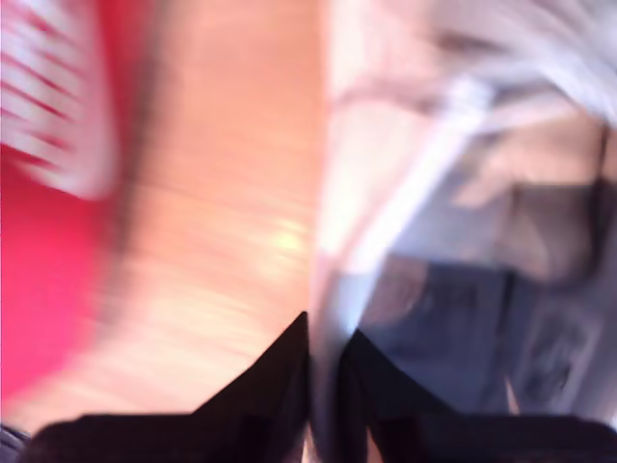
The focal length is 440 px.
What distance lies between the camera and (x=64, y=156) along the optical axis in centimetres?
19.3

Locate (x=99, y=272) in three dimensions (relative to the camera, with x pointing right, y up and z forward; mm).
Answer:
(-118, -23, 242)

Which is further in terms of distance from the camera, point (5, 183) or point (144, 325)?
point (144, 325)

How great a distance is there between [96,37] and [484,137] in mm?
165

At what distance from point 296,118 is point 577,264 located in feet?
0.421

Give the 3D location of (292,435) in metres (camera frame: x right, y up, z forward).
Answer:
(-0.005, -0.044, 0.094)

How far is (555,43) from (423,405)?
13.6 centimetres

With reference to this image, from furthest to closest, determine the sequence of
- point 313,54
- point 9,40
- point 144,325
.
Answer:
point 144,325
point 313,54
point 9,40

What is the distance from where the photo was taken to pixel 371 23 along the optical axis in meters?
0.176

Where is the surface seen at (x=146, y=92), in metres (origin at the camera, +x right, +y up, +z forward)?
(-0.082, 0.068, 0.214)

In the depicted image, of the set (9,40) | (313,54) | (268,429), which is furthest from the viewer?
(313,54)

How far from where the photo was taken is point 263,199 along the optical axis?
0.684ft

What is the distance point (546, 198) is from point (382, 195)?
6.1 cm

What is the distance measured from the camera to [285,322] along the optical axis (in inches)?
8.60

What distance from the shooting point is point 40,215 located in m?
0.190

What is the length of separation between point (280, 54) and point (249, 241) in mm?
87

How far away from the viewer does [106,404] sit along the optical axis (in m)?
0.260

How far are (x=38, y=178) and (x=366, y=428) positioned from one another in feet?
0.562

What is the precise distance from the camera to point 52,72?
175 mm

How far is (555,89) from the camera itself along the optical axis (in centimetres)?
15.5

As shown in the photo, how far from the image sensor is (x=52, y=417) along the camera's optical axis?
27.4 cm

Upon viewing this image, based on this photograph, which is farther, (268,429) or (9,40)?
(9,40)
